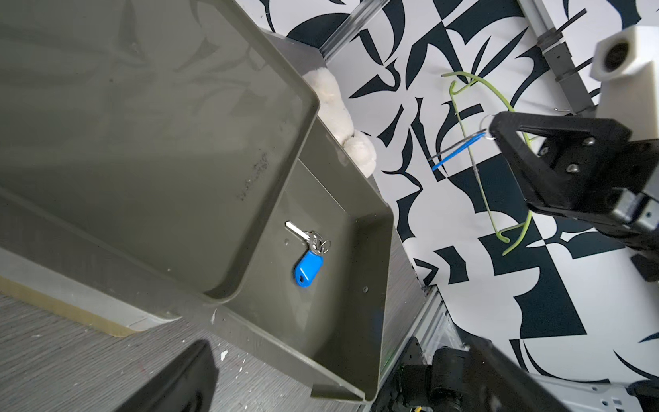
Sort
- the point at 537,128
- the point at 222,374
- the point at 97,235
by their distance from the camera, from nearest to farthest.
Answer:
the point at 97,235 → the point at 537,128 → the point at 222,374

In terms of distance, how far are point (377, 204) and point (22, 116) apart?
11.44 inches

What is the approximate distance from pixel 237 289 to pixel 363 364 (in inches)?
6.22

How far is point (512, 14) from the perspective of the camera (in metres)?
0.550

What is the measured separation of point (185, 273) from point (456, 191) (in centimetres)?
69.8

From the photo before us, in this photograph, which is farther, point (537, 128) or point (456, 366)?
point (456, 366)

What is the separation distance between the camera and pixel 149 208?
0.422ft

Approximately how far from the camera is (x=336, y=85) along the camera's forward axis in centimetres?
50.6

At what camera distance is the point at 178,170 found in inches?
5.72

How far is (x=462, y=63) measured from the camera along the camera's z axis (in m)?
0.627

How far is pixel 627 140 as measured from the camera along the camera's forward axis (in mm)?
185

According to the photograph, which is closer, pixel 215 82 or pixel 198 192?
pixel 198 192

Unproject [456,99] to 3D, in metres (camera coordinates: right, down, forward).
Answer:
(0.314, -0.245, 0.649)

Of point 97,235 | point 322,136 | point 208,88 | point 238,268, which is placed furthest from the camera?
point 322,136

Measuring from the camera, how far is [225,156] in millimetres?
170

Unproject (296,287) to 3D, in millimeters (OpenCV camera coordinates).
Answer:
(-31, 72, 255)

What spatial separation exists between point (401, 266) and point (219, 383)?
1.623 feet

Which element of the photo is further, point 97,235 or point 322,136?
point 322,136

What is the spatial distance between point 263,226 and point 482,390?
0.128m

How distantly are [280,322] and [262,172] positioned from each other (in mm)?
123

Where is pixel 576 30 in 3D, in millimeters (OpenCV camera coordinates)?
(470, -312, 492)

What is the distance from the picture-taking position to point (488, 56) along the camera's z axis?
1.943ft

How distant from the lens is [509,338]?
2.285ft
